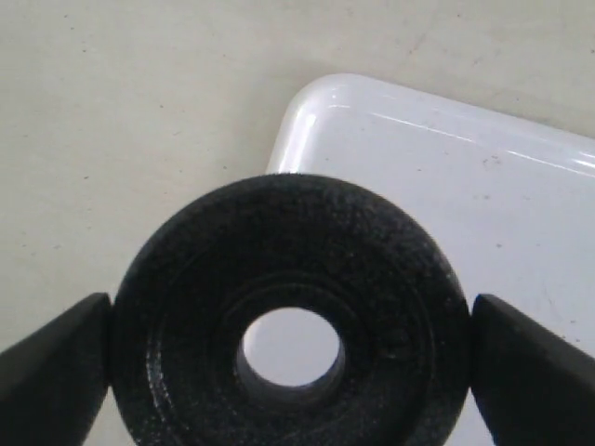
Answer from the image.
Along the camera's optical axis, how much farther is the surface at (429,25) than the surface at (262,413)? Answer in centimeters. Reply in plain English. Around 13.0 centimetres deeper.
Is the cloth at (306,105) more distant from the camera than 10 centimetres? I can't spot any cloth.
